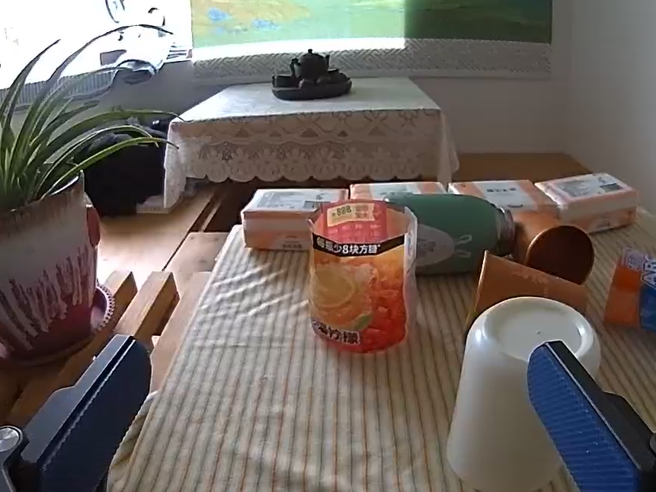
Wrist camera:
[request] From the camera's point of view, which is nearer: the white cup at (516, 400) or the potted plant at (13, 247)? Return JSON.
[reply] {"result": "white cup"}
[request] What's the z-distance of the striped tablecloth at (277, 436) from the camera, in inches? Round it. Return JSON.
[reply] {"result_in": 11}
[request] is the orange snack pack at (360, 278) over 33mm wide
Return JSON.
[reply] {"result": true}
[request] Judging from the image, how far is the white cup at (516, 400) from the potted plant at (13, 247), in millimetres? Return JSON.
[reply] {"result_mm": 345}
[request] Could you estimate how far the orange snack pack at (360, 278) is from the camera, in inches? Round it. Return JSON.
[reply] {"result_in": 12}
